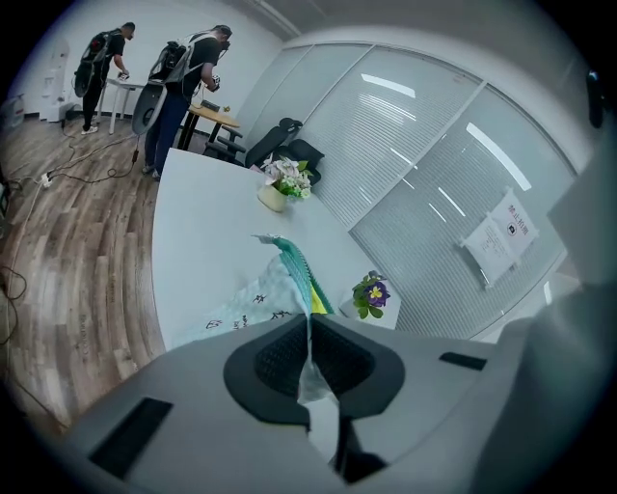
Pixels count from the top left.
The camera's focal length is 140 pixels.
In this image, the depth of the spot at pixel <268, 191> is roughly 52 cm.
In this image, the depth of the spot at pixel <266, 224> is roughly 47 cm.
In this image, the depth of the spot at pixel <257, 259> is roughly 35 cm.
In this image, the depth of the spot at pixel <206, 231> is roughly 31 cm.
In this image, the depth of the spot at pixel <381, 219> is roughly 89 cm.
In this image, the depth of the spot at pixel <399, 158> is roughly 78 cm.
